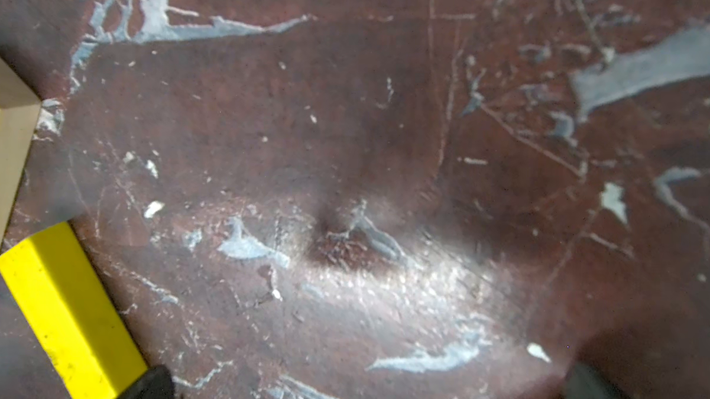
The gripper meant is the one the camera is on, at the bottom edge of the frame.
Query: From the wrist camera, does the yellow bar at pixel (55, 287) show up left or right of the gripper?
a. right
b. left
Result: b.
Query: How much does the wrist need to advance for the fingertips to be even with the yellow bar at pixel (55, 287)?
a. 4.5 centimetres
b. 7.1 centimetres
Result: a.
